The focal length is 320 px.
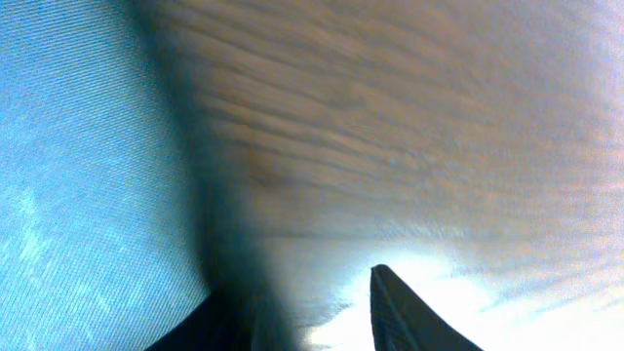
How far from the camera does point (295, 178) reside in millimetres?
106

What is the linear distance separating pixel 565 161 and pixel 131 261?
0.652 ft

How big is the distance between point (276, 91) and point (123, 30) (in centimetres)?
4.2

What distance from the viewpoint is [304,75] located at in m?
0.10

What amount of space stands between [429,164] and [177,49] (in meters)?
0.10

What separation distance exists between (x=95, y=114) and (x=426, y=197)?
0.12 meters

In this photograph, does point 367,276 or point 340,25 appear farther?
point 367,276

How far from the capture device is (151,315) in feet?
0.32

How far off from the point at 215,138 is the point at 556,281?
0.21 m

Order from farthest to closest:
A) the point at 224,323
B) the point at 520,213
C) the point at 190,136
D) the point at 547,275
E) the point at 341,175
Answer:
the point at 547,275 > the point at 520,213 > the point at 341,175 > the point at 190,136 > the point at 224,323

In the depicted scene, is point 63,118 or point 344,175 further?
point 344,175

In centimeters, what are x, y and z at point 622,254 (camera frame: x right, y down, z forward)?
(20.8, 5.4, 20.8)

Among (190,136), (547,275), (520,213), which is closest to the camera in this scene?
(190,136)

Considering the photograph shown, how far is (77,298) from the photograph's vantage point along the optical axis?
90 mm

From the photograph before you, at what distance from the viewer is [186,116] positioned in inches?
3.49

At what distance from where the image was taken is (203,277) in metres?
0.10

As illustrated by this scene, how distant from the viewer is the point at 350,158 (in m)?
0.11

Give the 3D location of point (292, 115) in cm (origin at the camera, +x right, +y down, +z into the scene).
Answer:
(-0.5, -1.8, 10.0)

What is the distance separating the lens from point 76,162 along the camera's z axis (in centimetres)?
8.1

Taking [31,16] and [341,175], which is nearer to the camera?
[31,16]

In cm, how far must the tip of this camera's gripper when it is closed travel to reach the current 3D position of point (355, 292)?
4.1

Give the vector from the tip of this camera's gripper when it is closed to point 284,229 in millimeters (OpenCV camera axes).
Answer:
(-8, -16, 15)

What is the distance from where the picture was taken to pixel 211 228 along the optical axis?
0.10m

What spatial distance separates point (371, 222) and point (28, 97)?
0.11 metres

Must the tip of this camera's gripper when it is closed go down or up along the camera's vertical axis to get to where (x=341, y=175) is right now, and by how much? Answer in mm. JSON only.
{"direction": "up", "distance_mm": 34}

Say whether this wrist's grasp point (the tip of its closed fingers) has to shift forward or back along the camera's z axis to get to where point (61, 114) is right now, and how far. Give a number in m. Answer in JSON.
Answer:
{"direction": "back", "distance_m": 0.017}

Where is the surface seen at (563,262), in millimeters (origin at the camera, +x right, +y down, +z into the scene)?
(149, 52, 184)
